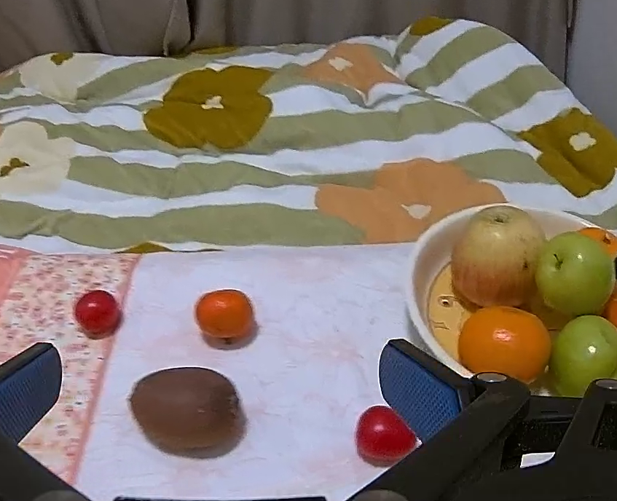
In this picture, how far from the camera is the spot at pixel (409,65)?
117.1 cm
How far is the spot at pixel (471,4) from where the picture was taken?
132.1 cm
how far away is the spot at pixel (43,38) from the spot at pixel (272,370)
128.1 cm
